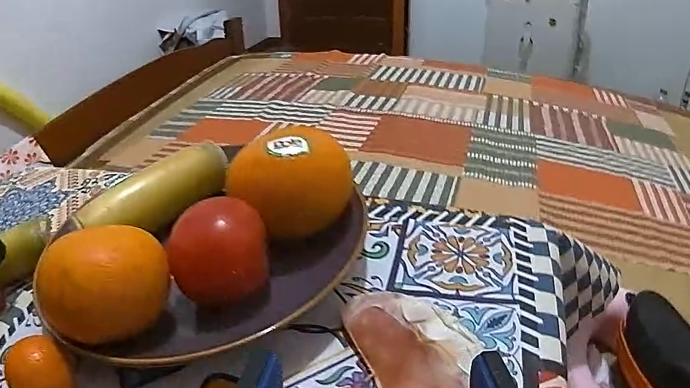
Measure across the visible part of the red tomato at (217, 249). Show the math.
Actual span ≈ 4.6 cm
Endpoints: (206, 199), (229, 302)
Apparent span = sqrt((229 - 206)^2 + (302 - 199)^2) = 106 px
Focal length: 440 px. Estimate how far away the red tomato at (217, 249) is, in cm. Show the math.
Depth = focal length * actual span / apparent span = 440 * 4.6 / 106 = 19.1 cm
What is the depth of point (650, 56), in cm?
160.4
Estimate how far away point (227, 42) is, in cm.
125.0
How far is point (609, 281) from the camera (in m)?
0.326
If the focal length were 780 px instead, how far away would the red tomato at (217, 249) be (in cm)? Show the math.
Depth = focal length * actual span / apparent span = 780 * 4.6 / 106 = 33.8 cm
